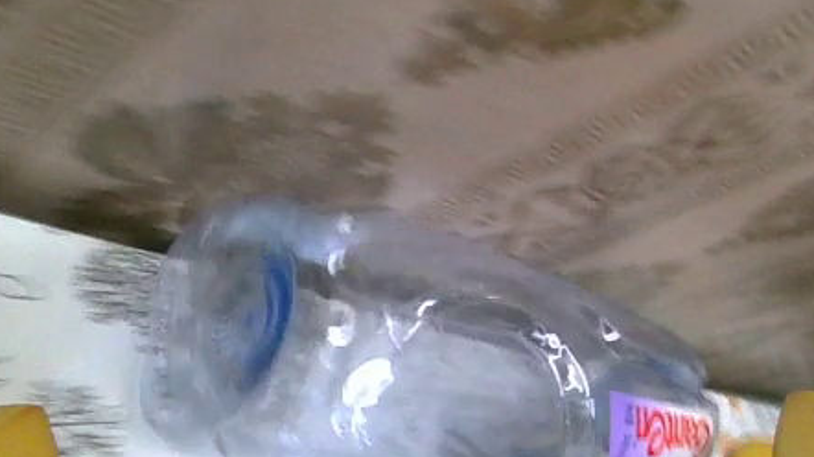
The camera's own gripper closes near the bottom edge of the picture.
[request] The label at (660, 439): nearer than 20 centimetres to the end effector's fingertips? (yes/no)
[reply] yes
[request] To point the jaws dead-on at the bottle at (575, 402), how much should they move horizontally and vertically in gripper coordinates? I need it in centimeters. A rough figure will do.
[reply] right by 4 centimetres, then down by 5 centimetres
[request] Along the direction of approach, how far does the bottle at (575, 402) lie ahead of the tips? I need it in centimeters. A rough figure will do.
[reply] ~6 centimetres
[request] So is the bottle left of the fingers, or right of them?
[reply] right
